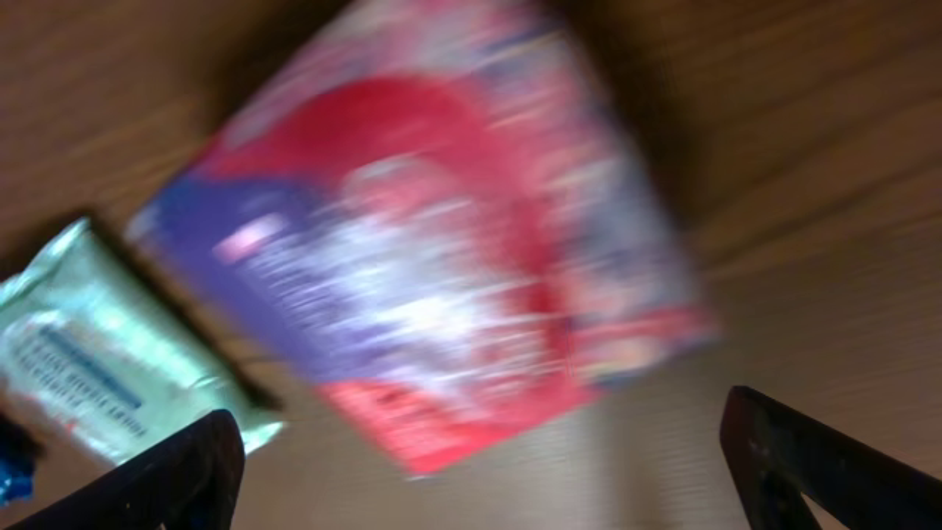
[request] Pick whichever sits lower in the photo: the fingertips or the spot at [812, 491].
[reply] The spot at [812, 491]
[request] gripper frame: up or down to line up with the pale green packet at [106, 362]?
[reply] Down
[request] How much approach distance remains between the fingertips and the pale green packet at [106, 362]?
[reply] 3.7 inches
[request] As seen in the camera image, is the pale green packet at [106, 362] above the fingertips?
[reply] Yes
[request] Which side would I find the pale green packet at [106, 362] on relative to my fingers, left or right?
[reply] Left
